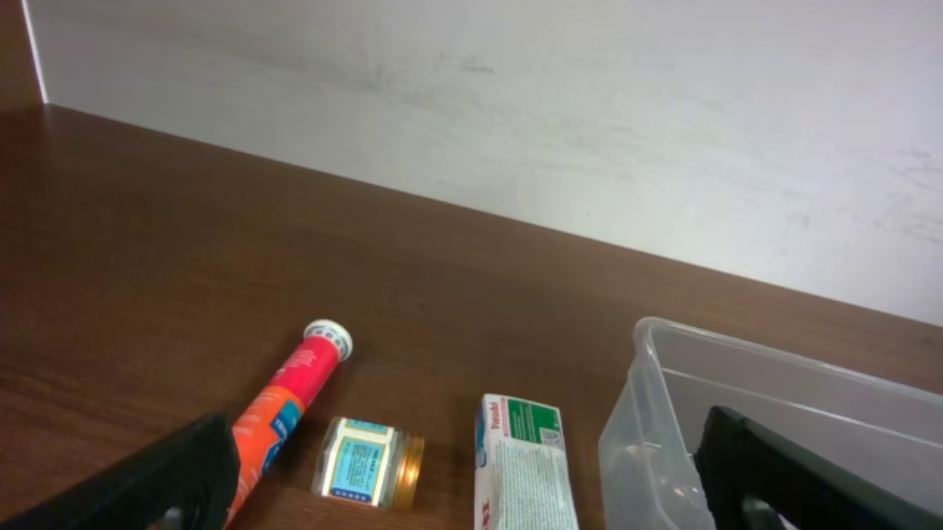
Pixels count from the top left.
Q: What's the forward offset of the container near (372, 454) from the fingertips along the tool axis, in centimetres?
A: 10.2 centimetres
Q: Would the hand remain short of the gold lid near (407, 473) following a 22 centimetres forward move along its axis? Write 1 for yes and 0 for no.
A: 0
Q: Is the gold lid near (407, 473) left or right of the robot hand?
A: left
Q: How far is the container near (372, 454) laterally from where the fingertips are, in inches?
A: 2.0 inches to the left
